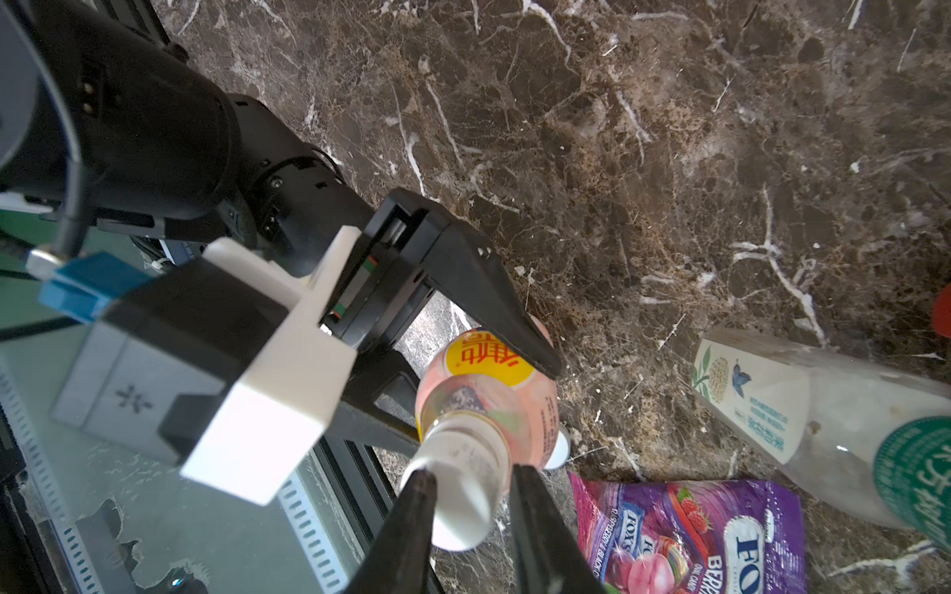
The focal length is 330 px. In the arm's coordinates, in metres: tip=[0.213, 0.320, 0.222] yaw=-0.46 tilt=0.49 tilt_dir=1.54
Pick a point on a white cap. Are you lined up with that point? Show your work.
White cap: at (464, 498)
Where the gripper would land: (476, 484)
Offset right in the picture ≈ -0.004 m
Offset up in the picture ≈ -0.004 m
Picture right, in the arm's axes = (cos(yaw), sin(yaw)) = (cos(-0.46), sin(-0.46)) = (0.896, -0.444)
Picture up, in the arm's axes = (-sin(yaw), cos(yaw)) = (0.444, 0.896)
Move = offset right × picture right + offset up × picture up = -0.004 × (0.896, -0.444) + (-0.004) × (0.444, 0.896) = (-0.005, -0.002) m
Goal = tip + move = (0.213, 0.320) + (-0.005, -0.002) = (0.208, 0.318) m
Distance to move = √((-0.005)² + (-0.002)²) = 0.005 m
Lined up (within 0.02 m)? 0.005 < 0.02, so yes
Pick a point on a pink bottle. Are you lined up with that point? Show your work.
Pink bottle: at (484, 412)
Where the gripper would land: (476, 484)
Offset right in the picture ≈ -0.004 m
Offset up in the picture ≈ 0.008 m
Picture right, in the arm's axes = (cos(yaw), sin(yaw)) = (cos(-0.46), sin(-0.46)) = (0.896, -0.444)
Picture up, in the arm's axes = (-sin(yaw), cos(yaw)) = (0.444, 0.896)
Move = offset right × picture right + offset up × picture up = -0.004 × (0.896, -0.444) + 0.008 × (0.444, 0.896) = (0.000, 0.009) m
Goal = tip + move = (0.213, 0.320) + (0.000, 0.009) = (0.213, 0.329) m
Distance to move = √(0.000² + 0.009²) = 0.009 m
Lined up (within 0.02 m)? 0.009 < 0.02, so yes
